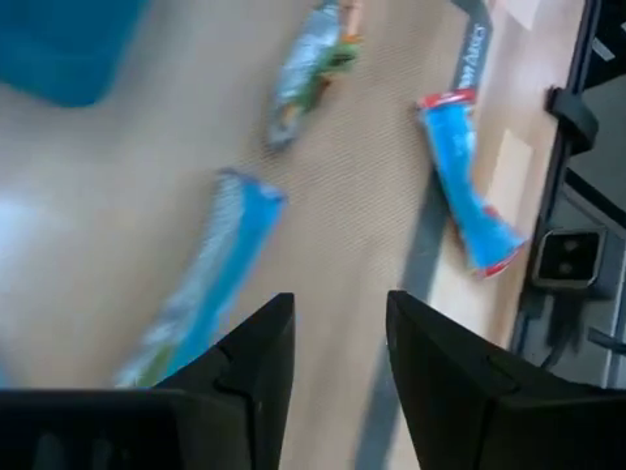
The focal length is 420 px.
distant one of the spot at x=434, y=397, the spot at x=457, y=64: the spot at x=457, y=64
range to the spot at x=93, y=381: 0.206 m
lens-to-spot at x=191, y=141 distance: 0.241 m
the spot at x=240, y=200-the spot at x=393, y=120 closer to camera: the spot at x=240, y=200
camera depth of the spot at x=164, y=345: 0.210 m
3D distance between the spot at x=93, y=381 and the spot at x=164, y=345: 0.039 m
point-to-point distance the spot at x=434, y=397–the spot at x=457, y=64: 0.316 m
